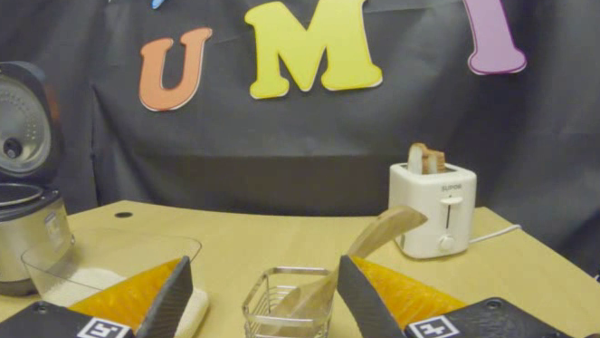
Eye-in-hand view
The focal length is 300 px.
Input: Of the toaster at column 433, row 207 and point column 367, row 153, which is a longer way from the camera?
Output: Point column 367, row 153 is farther.
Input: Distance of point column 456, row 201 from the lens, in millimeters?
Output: Approximately 441 mm.
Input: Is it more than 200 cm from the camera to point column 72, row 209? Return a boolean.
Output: false
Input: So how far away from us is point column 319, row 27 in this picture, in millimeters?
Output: Approximately 677 mm.
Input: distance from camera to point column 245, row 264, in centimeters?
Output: Estimated at 50.9 cm.
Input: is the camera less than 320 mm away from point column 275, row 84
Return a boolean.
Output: false
